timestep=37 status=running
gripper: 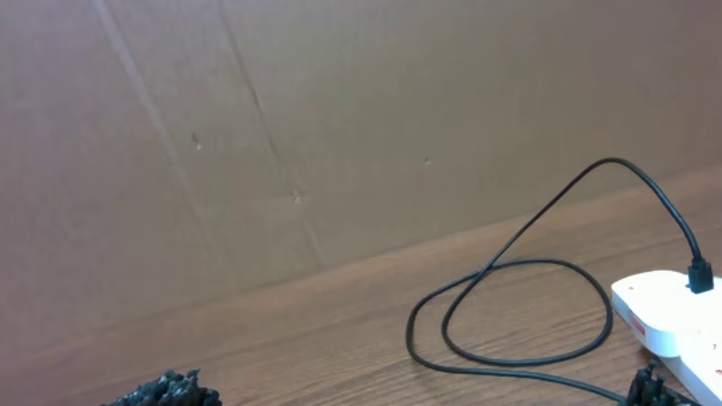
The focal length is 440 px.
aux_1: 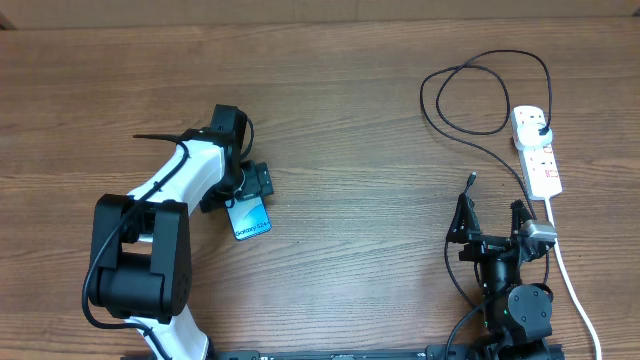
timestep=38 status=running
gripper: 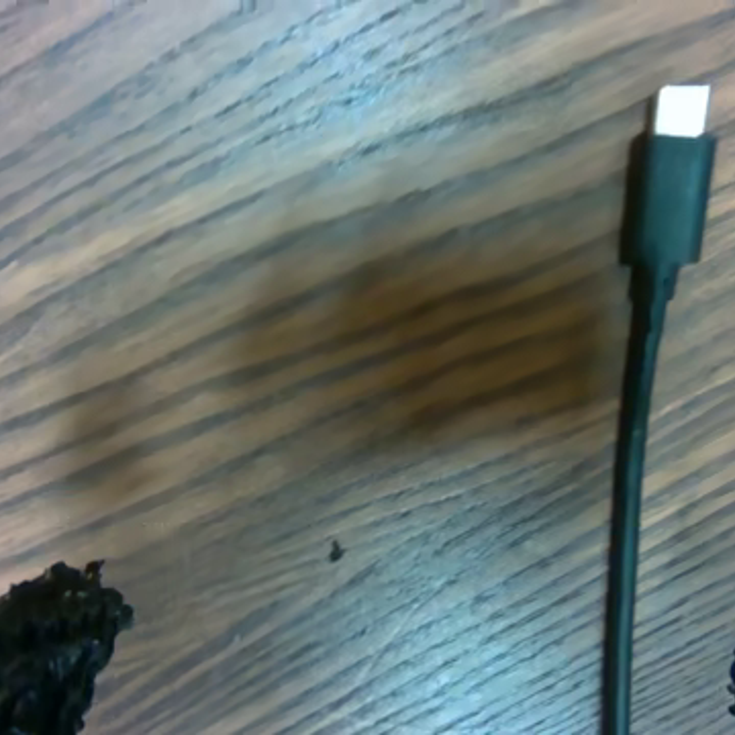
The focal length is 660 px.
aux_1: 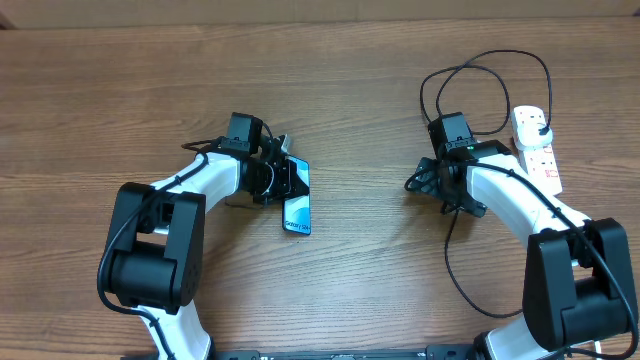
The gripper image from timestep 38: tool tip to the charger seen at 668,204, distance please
approx 7.2 cm

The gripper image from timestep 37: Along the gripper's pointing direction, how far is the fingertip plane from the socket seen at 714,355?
Roughly 15.5 cm.

